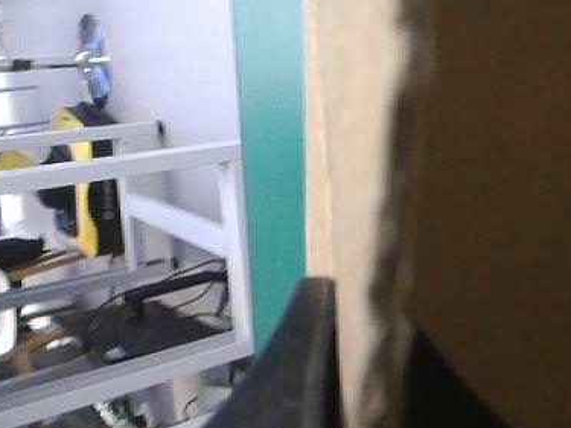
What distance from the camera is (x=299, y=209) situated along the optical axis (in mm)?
491

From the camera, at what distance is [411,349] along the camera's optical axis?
0.09m

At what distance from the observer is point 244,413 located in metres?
0.08

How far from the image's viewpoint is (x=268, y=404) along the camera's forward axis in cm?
8.3

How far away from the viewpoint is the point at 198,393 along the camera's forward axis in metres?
2.44

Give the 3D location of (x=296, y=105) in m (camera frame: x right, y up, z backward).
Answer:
(0.007, 0.069, -0.474)

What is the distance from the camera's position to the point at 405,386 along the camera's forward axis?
85 millimetres

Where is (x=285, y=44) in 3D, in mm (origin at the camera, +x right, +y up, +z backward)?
(0, 107, -471)

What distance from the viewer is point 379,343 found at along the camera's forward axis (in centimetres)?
9.4

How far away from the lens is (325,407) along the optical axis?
0.08 metres

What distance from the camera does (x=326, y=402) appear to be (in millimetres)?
85

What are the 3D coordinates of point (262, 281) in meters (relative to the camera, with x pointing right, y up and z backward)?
(-0.016, -0.048, -0.560)
